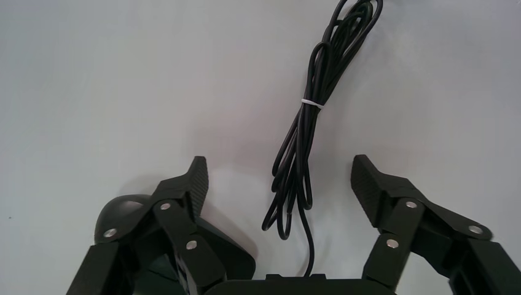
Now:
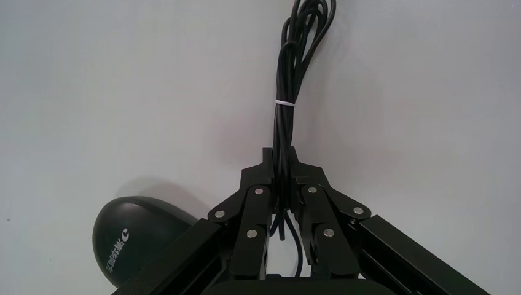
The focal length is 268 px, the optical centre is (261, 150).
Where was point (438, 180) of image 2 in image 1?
[442, 181]
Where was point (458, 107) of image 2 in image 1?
[463, 107]
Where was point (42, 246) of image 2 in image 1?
[45, 244]
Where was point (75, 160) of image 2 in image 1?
[78, 159]
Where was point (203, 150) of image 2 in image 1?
[207, 150]
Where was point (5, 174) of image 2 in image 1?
[9, 172]
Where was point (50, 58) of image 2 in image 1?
[54, 57]
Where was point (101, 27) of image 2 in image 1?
[105, 26]
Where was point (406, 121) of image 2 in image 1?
[410, 122]
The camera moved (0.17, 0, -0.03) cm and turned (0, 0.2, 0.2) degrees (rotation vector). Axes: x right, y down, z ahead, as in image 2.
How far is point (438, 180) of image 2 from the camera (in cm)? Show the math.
In image 1: (442, 181)
Lens distortion: small
Without the rotation = (442, 181) rotated by (0, -0.2, -0.2) degrees = (441, 180)
Parallax in x = 441 - 438 = 3 px, too small to triangulate
Estimated depth ≈ 15.7 cm
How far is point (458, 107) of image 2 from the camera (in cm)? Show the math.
In image 1: (463, 107)
Lens distortion: small
Without the rotation = (463, 107) rotated by (0, -0.2, -0.2) degrees = (461, 106)
Parallax in x = 461 - 458 = 3 px, too small to triangulate
Estimated depth ≈ 15.1 cm
